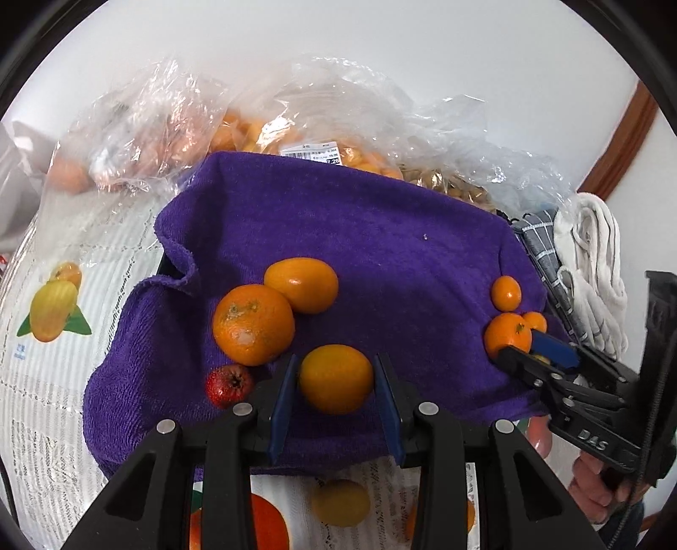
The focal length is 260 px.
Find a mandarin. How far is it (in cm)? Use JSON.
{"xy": [253, 324], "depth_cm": 11.2}
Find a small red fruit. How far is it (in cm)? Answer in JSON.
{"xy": [229, 384], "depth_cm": 10.3}
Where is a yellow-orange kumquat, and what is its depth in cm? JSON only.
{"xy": [337, 379], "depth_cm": 10.4}
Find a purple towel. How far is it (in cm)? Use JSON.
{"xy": [360, 237], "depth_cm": 20.7}
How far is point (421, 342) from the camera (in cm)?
16.8
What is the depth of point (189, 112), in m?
0.165
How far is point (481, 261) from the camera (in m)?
0.248
